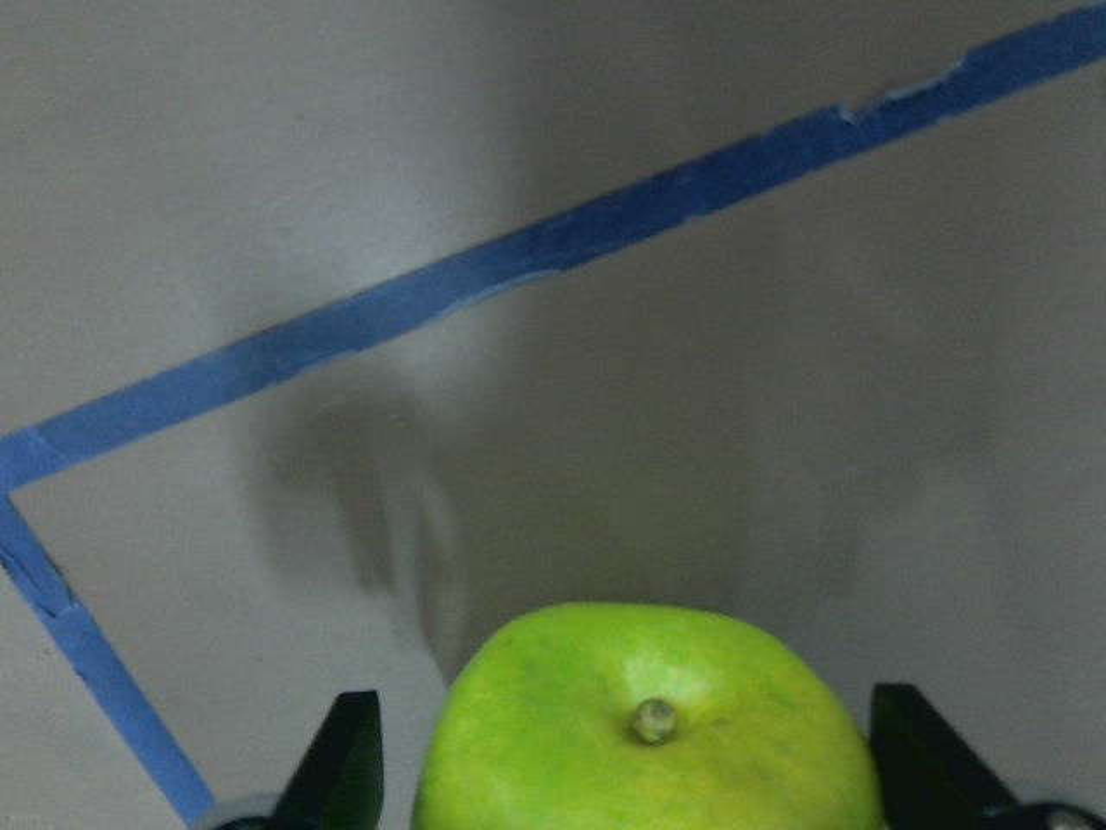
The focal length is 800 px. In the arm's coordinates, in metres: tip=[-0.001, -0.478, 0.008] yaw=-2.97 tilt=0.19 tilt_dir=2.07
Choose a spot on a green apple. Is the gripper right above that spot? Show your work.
Green apple: pixel (600, 716)
Where the gripper would land: (607, 646)
Gap right in the picture ≈ -0.007 m
Gap up in the picture ≈ 0.019 m (measured in the arm's xy plane; from this camera angle, the point appears below the landing spot)
Picture right, in the arm's axes = (cos(yaw), sin(yaw)) = (cos(-2.97), sin(-2.97)) = (-0.985, -0.171)
Picture up, in the arm's axes = (-sin(yaw), cos(yaw)) = (0.171, -0.985)
Move = gap right * picture right + gap up * picture up = -0.007 * (-0.985, -0.171) + 0.019 * (0.171, -0.985) = (0.010, -0.018) m
Goal = tip + move = (-0.001, -0.478) + (0.010, -0.018) = (0.009, -0.496) m
Distance to move = sqrt(0.010^2 + (-0.018)^2) = 0.021 m
Lined up (within 0.02 m)? 0.021 >= 0.02, so no
